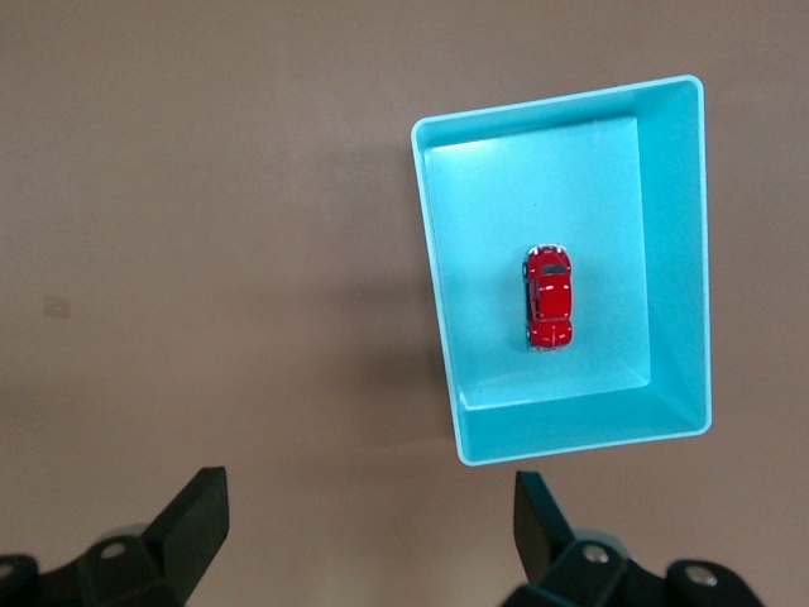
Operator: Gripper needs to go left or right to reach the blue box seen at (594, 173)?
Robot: right
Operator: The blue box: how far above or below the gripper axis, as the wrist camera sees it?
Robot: 0.155 metres up
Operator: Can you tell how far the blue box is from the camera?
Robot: 0.505 metres
